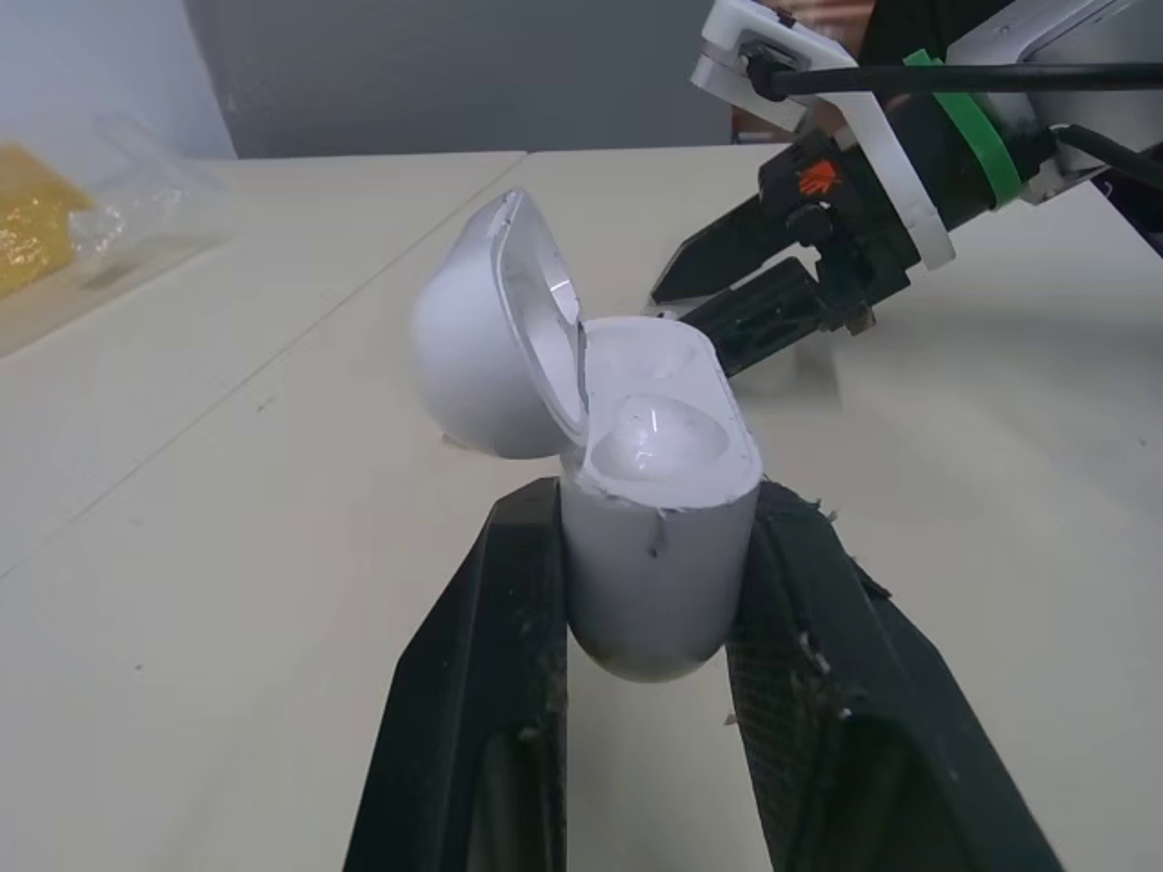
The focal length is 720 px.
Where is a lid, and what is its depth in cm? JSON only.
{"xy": [498, 340], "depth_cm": 7.1}
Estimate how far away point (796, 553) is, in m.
0.071
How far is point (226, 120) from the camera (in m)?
0.774
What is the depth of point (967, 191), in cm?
21.6
